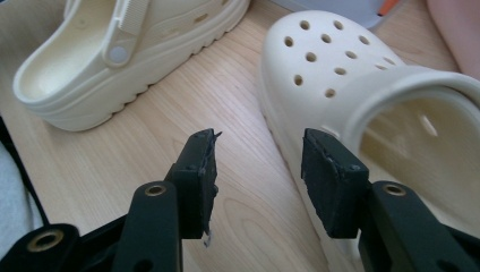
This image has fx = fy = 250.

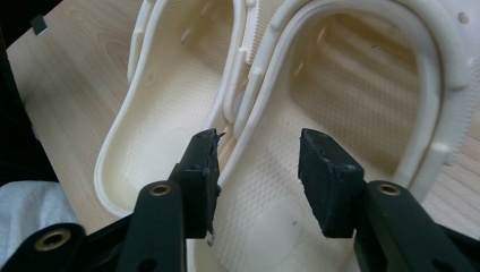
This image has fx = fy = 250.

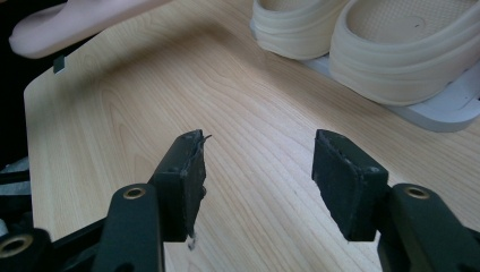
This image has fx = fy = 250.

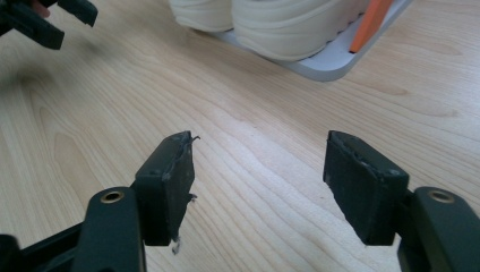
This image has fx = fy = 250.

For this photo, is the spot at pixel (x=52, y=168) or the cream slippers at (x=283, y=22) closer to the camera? cream slippers at (x=283, y=22)
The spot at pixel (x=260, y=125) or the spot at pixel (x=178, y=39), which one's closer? spot at pixel (x=260, y=125)
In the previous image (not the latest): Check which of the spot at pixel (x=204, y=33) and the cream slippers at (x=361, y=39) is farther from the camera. spot at pixel (x=204, y=33)
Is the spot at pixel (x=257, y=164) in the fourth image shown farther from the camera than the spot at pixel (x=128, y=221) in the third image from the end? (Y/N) Y
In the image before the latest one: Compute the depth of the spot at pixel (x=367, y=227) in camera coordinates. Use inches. 3.0
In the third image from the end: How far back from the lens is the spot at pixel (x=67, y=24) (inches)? 13.8
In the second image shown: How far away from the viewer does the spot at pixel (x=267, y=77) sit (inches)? 4.6
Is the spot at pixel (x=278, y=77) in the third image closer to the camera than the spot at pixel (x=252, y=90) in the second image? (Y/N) N
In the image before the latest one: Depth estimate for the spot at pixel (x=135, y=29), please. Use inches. 16.2
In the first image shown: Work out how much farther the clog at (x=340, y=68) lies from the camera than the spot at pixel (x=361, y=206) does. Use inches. 3.5
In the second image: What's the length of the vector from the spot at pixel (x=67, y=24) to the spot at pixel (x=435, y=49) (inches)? 17.0
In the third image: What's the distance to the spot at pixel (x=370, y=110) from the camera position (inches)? 8.0
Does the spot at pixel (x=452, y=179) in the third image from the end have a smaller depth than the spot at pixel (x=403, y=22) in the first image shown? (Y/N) Y
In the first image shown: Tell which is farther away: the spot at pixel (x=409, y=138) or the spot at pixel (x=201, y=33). spot at pixel (x=201, y=33)
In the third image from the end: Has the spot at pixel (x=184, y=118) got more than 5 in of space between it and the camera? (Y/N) Y
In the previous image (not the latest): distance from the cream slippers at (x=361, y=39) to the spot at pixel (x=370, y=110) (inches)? 2.6
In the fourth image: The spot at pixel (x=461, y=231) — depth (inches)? 2.1
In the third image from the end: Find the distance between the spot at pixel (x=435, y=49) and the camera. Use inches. 3.1
